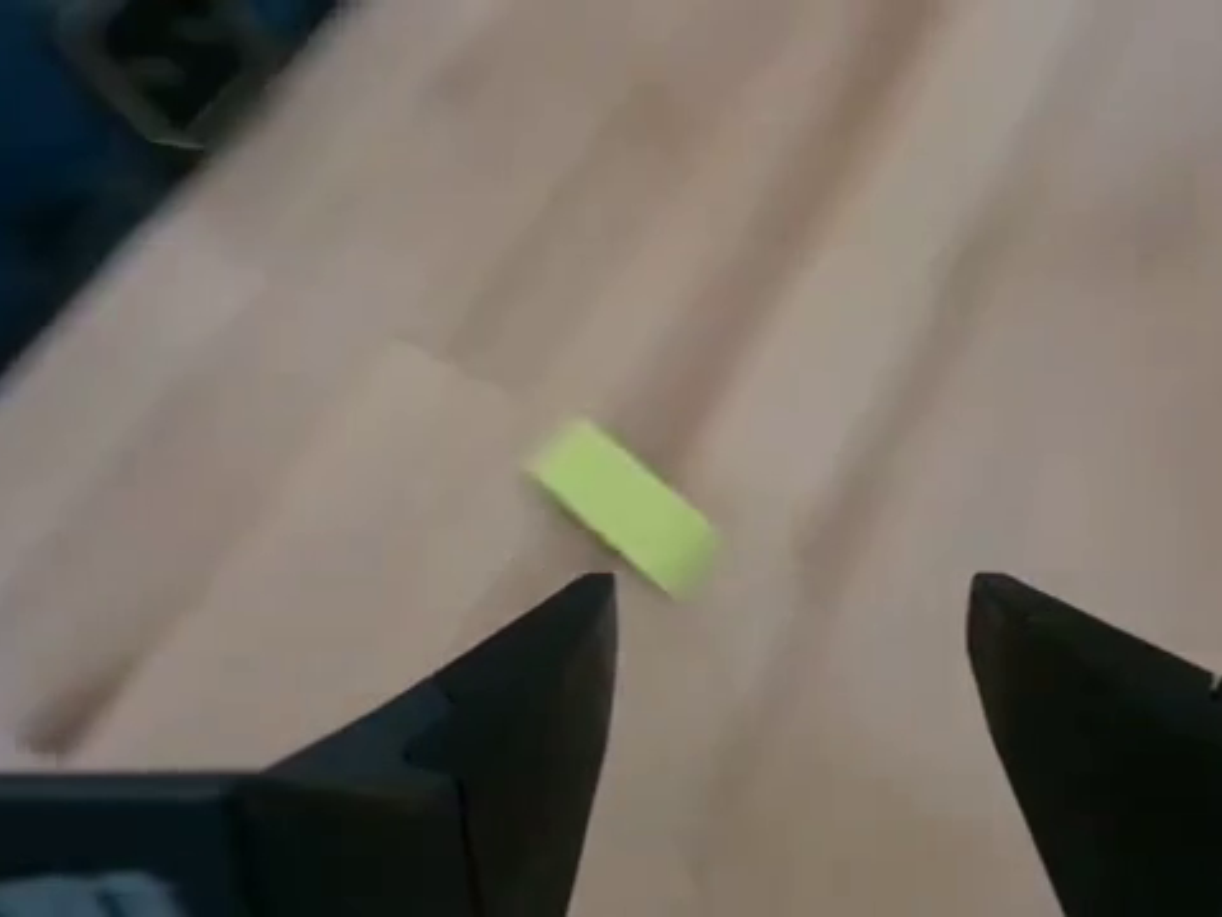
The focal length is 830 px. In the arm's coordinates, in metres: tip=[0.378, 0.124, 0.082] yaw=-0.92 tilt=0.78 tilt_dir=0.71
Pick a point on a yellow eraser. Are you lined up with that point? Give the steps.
Yellow eraser: pixel (586, 469)
Where the gripper would land if lowered straight down: (781, 701)
Gap right in the picture ≈ -0.047 m
Gap up in the picture ≈ 0.056 m
Picture right, in the arm's axes = (cos(yaw), sin(yaw)) = (cos(-0.92), sin(-0.92)) = (0.606, -0.796)
Picture up, in the arm's axes = (-sin(yaw), cos(yaw)) = (0.796, 0.606)
Move = gap right × picture right + gap up × picture up = -0.047 × (0.606, -0.796) + 0.056 × (0.796, 0.606) = (0.016, 0.071) m
New position = tip + move = (0.378, 0.124) + (0.016, 0.071) = (0.394, 0.195) m
Length of the move = √(0.016² + 0.071²) = 0.073 m
Lined up (within 0.02 m)? 0.073 ≥ 0.02, so no
